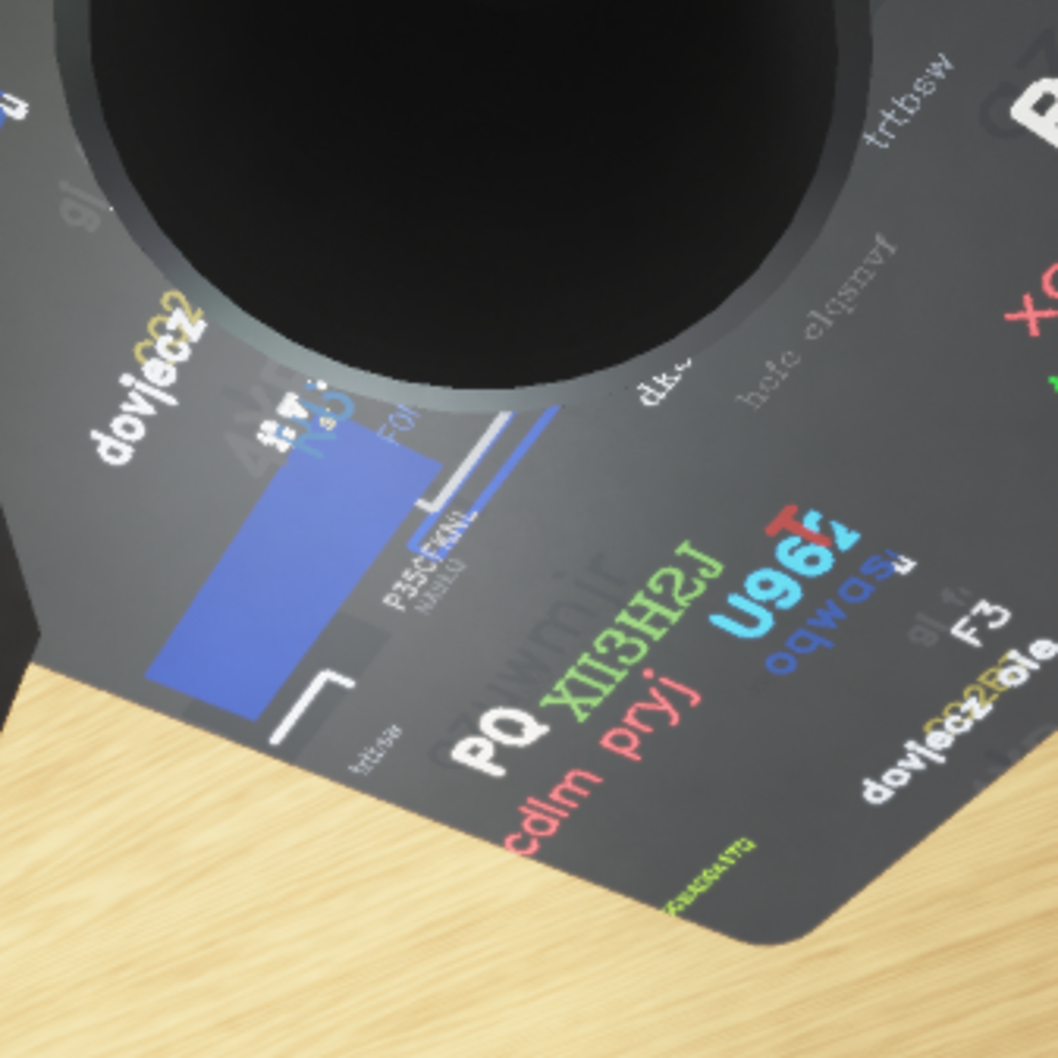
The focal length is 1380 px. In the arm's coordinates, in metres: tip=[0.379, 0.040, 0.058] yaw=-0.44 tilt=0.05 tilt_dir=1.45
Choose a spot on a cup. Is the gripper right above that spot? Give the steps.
Cup: pixel (463, 26)
Where the gripper would land: (586, 393)
Gap right in the picture ~ -0.018 m
Gap up in the picture ~ 0.010 m
Picture right, in the arm's axes = (cos(yaw), sin(yaw)) = (cos(-0.44), sin(-0.44)) = (0.905, -0.426)
Picture up, in the arm's axes = (-sin(yaw), cos(yaw)) = (0.426, 0.905)
Move = gap right * picture right + gap up * picture up = -0.018 * (0.905, -0.426) + 0.010 * (0.426, 0.905) = (-0.012, 0.017) m
Target = tip + move = (0.379, 0.040) + (-0.012, 0.017) = (0.367, 0.057) m
Length of the move = sqrt((-0.012)**2 + 0.017**2) = 0.021 m
Lined up (within 0.02 m)? 0.021 >= 0.02, so no
